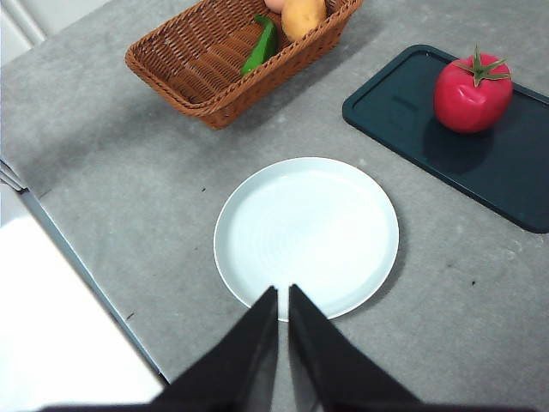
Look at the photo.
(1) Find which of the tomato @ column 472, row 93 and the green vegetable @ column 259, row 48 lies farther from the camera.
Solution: green vegetable
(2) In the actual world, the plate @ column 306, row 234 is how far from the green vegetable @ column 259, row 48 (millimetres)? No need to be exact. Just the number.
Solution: 268
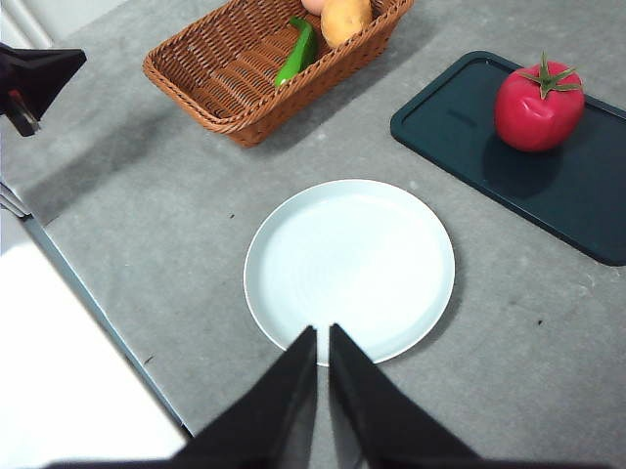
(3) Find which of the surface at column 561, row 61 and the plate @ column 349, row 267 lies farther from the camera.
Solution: surface at column 561, row 61
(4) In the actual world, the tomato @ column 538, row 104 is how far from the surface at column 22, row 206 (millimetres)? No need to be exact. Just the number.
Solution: 567
